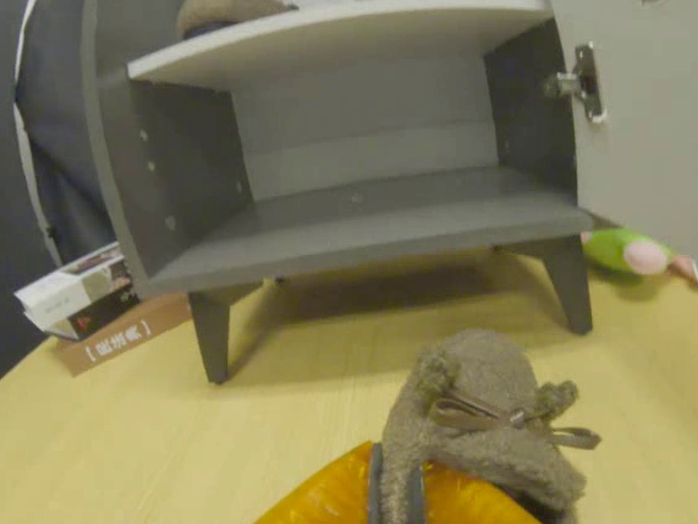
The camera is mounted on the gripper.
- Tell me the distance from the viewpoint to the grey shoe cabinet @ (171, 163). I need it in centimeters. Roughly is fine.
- About 32 centimeters
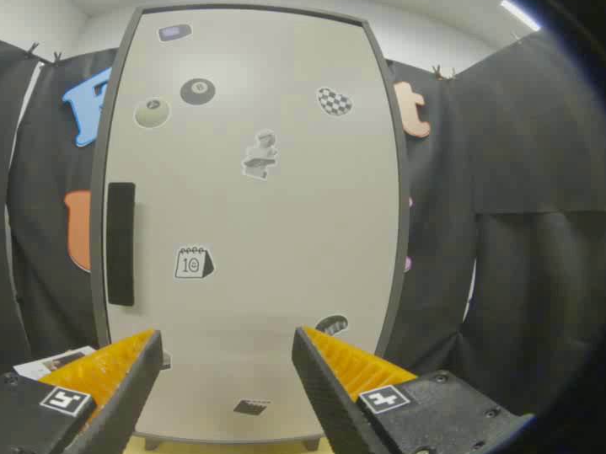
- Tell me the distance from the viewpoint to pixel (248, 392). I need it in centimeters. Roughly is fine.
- About 32 centimeters
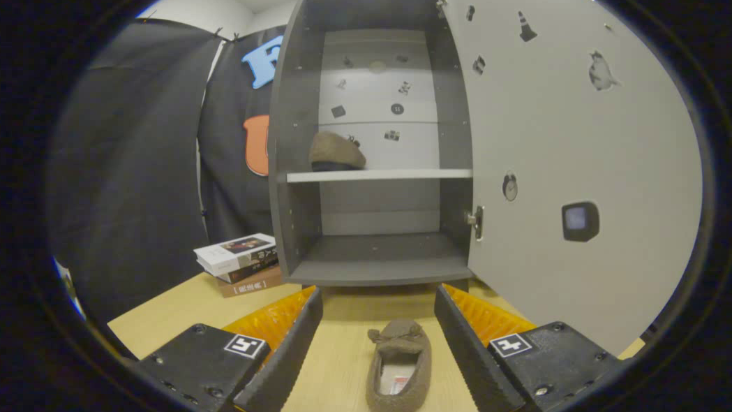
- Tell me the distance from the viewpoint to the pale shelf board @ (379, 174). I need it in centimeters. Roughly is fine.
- About 37 centimeters
